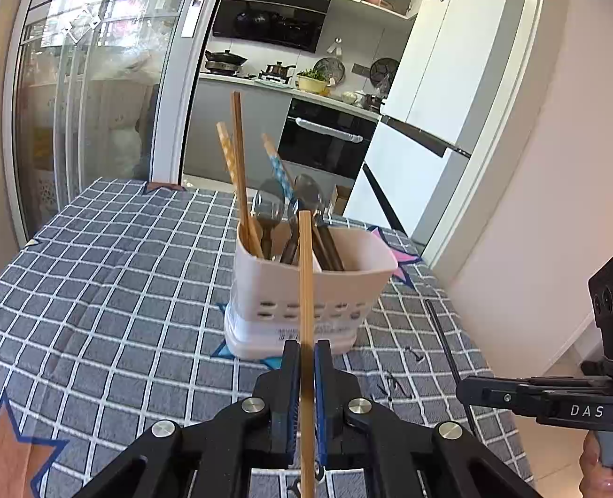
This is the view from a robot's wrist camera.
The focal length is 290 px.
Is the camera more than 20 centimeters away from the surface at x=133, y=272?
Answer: yes
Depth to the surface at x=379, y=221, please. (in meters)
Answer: 1.032 meters
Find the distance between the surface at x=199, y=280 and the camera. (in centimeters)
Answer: 37.1 centimeters
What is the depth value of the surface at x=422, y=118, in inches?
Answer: 32.8 inches
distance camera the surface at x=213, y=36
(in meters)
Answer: 1.845 meters
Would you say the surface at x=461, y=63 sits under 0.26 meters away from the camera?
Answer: no
